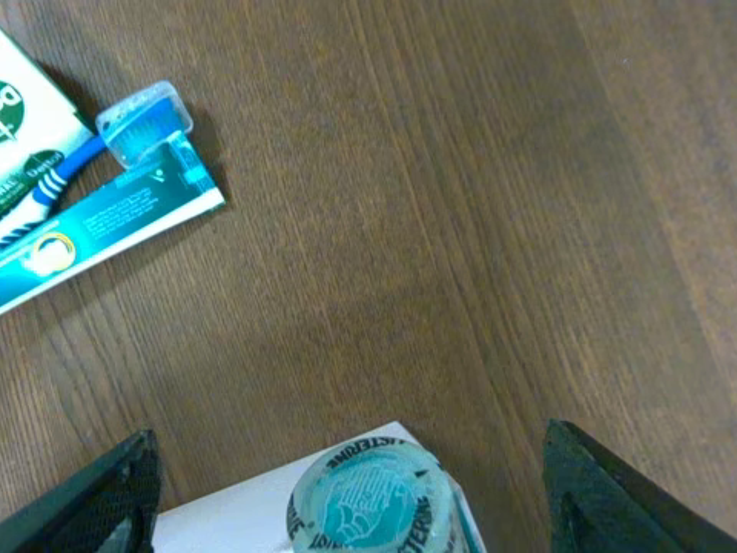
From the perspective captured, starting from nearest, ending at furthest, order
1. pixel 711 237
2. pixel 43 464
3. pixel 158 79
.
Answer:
1. pixel 43 464
2. pixel 158 79
3. pixel 711 237

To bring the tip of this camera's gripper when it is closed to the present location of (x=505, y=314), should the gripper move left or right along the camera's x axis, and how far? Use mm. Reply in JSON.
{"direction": "right", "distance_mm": 68}

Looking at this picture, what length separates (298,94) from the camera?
0.751 ft

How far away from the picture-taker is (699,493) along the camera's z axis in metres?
0.224

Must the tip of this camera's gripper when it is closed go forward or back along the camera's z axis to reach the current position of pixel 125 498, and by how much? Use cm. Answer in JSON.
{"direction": "back", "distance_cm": 1.7}

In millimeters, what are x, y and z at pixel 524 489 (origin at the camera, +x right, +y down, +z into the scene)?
(66, 91, 216)

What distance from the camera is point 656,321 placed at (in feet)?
0.767

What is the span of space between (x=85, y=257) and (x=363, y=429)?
0.135 metres

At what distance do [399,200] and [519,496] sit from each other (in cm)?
13.8

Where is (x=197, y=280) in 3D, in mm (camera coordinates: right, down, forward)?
(-74, 2, 212)

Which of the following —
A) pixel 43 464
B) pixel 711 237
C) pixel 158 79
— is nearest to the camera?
pixel 43 464

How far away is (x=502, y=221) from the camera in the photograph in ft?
0.761

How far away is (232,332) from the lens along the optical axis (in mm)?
210

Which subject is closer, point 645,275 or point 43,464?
point 43,464

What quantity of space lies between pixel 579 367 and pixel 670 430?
0.048 m

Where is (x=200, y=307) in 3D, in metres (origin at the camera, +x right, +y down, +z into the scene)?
(-0.073, 0.014, 0.210)

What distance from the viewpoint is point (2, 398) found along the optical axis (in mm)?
196

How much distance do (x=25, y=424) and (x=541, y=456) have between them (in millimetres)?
218

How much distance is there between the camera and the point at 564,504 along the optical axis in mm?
88

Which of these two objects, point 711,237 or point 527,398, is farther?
point 711,237

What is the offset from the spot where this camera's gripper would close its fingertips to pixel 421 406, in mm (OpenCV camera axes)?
(29, 21, 121)

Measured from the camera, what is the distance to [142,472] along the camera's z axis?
85 mm

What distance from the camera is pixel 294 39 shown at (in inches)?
9.14

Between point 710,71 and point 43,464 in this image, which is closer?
point 43,464

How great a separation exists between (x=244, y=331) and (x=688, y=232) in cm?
20.9

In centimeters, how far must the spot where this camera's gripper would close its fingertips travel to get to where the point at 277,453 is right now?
12.3

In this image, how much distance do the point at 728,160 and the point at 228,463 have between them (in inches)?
10.65
